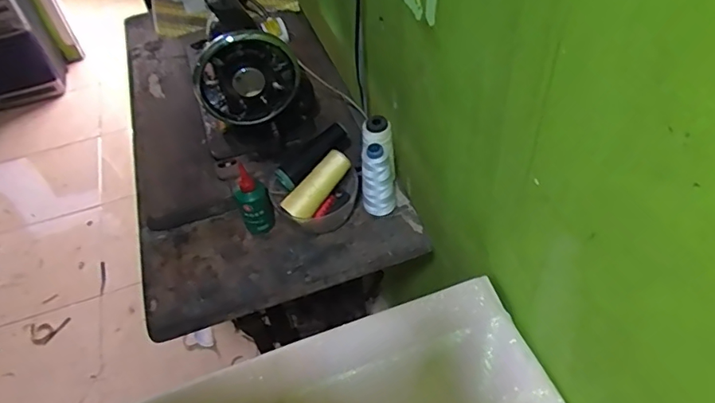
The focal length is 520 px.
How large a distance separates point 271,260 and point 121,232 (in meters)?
1.271

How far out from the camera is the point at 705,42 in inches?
10.41

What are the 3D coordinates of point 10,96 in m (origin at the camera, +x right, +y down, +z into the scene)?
(-1.251, -0.378, 1.876)

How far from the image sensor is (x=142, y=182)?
31.85 inches

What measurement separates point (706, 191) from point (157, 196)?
0.706 meters

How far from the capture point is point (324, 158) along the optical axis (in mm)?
711

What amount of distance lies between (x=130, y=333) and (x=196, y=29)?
86.2 centimetres

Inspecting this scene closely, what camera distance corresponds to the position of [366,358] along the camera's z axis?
1.945 ft

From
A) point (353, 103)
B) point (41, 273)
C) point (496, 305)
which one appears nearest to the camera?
point (496, 305)

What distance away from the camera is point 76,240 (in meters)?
1.642

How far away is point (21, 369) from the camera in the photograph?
1.379m

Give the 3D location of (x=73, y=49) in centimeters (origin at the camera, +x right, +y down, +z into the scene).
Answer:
(-124.3, -66.4, 227.7)

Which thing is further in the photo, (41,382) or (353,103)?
(41,382)

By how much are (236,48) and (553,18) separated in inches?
15.73

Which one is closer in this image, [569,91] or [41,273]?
[569,91]

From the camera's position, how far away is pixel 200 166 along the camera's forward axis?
810mm

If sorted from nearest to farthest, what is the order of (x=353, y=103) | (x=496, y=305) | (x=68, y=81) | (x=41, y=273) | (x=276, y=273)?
(x=496, y=305) → (x=276, y=273) → (x=353, y=103) → (x=41, y=273) → (x=68, y=81)

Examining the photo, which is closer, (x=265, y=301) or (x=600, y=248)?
(x=600, y=248)

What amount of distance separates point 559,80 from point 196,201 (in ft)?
1.782

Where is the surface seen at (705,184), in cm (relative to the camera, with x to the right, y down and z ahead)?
(19.7, -1.0, 29.5)

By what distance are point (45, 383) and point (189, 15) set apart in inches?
40.07

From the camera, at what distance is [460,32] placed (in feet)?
1.807

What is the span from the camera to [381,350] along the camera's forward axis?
59.7 centimetres
